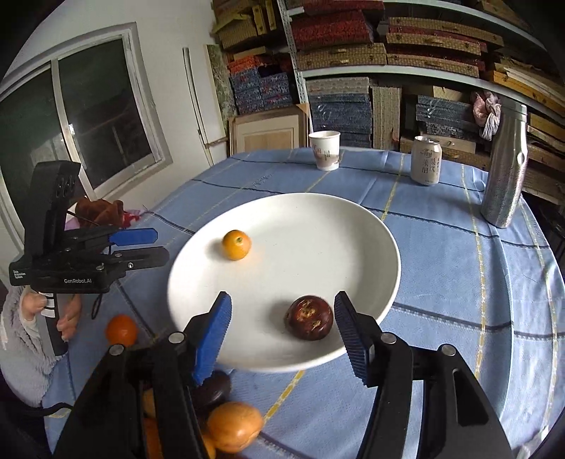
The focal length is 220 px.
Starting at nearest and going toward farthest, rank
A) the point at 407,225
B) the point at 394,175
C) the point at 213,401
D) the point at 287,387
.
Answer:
the point at 213,401
the point at 287,387
the point at 407,225
the point at 394,175

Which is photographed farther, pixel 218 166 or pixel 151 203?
pixel 151 203

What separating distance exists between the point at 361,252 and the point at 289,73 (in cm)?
144.4

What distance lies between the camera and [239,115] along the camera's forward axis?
146.5 centimetres

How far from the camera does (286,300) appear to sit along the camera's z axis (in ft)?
0.71

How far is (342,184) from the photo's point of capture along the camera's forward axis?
41.1cm

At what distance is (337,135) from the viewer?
0.45 m

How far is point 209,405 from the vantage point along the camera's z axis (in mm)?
125

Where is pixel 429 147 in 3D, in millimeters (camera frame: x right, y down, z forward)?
(269, -173, 310)

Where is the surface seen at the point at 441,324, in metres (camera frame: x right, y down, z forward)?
(0.153, 0.082, 0.158)

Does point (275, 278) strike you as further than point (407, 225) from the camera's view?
No

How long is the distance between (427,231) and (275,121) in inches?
50.73

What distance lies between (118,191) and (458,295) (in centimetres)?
148.7

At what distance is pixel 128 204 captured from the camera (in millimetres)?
1064

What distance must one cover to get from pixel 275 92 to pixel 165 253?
1518 millimetres

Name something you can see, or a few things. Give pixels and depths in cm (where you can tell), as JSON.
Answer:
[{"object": "white plate", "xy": [318, 219], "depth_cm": 30.2}, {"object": "drink can", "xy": [426, 161], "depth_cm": 32.7}, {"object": "small orange fruit", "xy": [236, 245], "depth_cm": 26.3}, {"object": "silver bottle", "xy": [505, 166]}, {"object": "paper cup", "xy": [326, 150], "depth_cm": 44.5}, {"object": "dark brown fruit", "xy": [310, 318], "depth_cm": 16.9}]

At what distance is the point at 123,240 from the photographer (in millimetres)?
200

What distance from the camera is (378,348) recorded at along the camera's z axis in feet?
0.23
